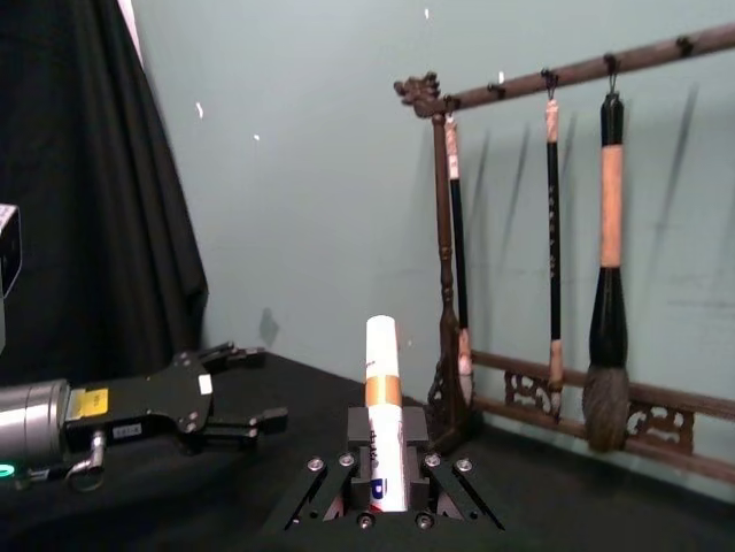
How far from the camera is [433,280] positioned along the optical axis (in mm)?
527

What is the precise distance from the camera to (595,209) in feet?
1.25

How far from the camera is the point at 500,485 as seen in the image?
393 millimetres

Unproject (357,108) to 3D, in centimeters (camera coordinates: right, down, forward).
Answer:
(-0.9, -20.9, 56.3)

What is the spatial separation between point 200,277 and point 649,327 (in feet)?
2.70

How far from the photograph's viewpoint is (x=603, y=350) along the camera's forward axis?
1.040 ft

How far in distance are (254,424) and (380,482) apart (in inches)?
7.94

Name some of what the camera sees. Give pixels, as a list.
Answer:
- marker (381,392)

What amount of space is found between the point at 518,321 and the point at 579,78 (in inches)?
9.08

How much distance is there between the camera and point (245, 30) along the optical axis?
2.295ft

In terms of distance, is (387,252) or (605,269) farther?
(387,252)

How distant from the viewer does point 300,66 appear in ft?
2.05

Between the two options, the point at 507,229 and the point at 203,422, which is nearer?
the point at 203,422

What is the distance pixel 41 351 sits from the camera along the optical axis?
0.83 metres

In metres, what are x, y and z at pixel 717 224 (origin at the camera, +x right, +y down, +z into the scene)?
(0.253, -0.037, 0.322)

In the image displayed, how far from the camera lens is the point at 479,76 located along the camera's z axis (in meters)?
0.44

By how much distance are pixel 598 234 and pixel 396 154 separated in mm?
246

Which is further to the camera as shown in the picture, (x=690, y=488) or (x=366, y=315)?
(x=366, y=315)
